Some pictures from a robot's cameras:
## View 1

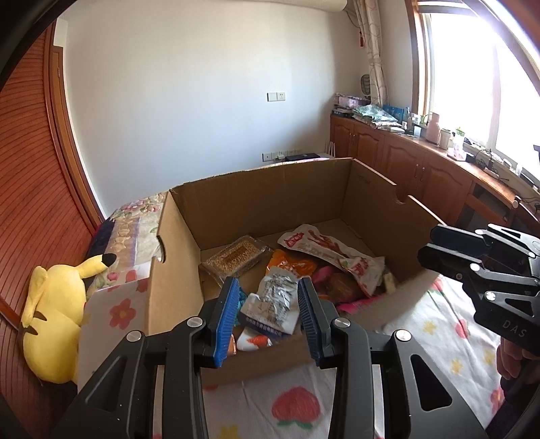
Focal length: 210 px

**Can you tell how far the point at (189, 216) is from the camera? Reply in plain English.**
Looks like 30 centimetres.

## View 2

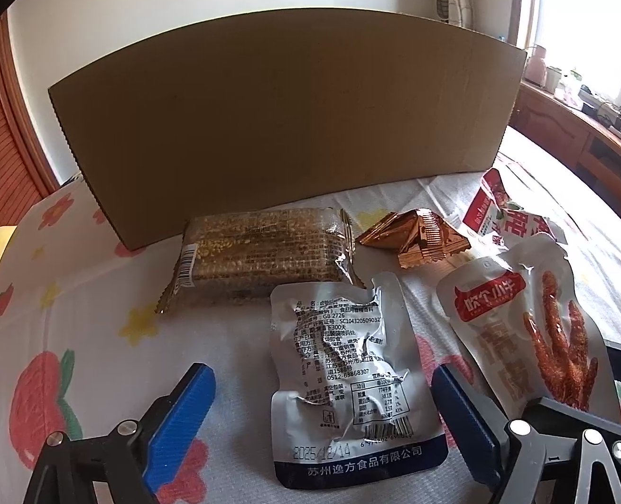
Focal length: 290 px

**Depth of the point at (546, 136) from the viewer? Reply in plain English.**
Somewhere near 88 centimetres.

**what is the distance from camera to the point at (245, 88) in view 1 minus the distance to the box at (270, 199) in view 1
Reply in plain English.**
Close to 115 centimetres.

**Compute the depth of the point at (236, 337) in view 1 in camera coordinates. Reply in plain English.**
Maybe 22 centimetres.

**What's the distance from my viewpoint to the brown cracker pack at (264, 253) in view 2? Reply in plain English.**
Somewhere near 14 centimetres.

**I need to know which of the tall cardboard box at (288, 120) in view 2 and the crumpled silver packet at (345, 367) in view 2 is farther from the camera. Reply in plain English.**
My answer is the tall cardboard box.

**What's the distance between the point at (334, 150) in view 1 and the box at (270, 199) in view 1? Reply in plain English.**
196 centimetres

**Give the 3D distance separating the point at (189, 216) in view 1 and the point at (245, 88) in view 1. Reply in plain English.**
Close to 166 centimetres.

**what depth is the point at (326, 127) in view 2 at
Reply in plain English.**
Roughly 15 centimetres.

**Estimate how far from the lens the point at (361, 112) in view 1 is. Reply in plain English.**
That's 140 centimetres.

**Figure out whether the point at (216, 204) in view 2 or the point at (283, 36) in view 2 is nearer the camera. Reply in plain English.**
It looks like the point at (283, 36) in view 2 is nearer.

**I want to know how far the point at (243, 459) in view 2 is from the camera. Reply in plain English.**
Estimated at 9 centimetres.

